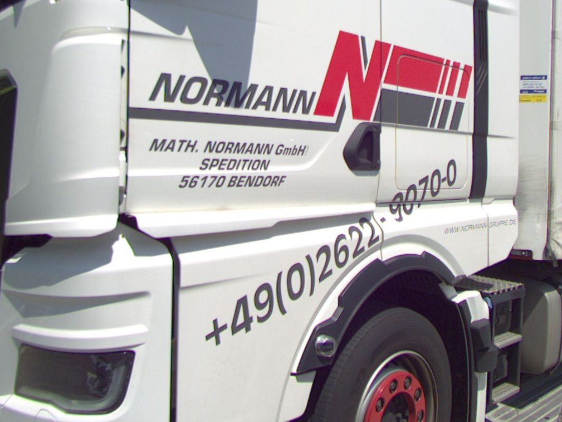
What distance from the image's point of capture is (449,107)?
2.62 meters

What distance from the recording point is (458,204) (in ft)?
9.14

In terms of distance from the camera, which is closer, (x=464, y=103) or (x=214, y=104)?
(x=214, y=104)

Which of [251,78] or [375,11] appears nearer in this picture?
[251,78]

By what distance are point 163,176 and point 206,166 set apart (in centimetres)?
17

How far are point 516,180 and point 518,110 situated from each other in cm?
39

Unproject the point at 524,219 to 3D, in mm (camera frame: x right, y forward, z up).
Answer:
(1378, 3172, -47)

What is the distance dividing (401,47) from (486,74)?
774 mm

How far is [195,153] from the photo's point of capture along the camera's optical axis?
197cm

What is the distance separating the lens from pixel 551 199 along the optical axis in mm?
3433

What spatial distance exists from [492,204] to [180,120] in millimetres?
1845

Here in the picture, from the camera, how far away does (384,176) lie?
211cm

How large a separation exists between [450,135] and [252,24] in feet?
4.61

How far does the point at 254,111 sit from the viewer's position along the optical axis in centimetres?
176

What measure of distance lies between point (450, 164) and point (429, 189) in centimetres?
27

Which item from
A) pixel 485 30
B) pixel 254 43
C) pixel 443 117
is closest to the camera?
pixel 254 43

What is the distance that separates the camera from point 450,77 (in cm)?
263

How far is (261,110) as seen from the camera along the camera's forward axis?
1.76 metres

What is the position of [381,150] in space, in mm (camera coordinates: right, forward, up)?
(366, 2022, 212)

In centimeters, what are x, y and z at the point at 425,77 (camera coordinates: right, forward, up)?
(66, 252, 59)

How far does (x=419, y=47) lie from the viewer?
7.90 feet

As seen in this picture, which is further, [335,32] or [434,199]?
[434,199]

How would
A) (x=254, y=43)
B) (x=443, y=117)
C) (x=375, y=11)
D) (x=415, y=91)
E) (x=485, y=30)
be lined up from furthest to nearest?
(x=485, y=30)
(x=443, y=117)
(x=415, y=91)
(x=375, y=11)
(x=254, y=43)
